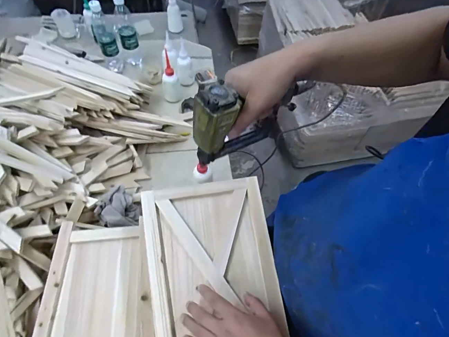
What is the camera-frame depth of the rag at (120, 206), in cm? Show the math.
Edges: (94, 210), (140, 210)
True size parallel to the image plane: about 12.6 cm
Size in the image = 140 - 94 = 46 px
Focal length: about 270 px
Distance = focal length * true size / size in the image = 270 * 12.6 / 46 = 74.0 cm
